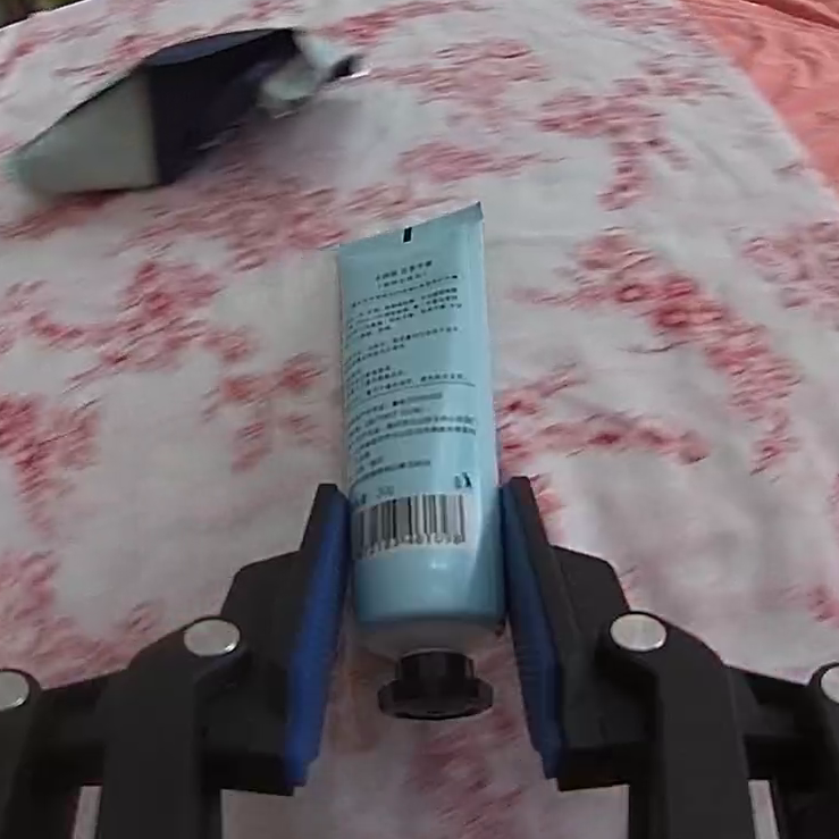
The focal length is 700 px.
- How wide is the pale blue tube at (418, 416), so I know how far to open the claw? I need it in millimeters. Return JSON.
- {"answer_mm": 28}
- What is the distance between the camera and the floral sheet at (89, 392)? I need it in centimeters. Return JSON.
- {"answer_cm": 15.7}
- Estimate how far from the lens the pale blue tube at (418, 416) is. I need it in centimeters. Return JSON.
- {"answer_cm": 12.3}
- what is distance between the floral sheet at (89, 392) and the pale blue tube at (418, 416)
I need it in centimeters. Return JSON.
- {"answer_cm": 8.8}
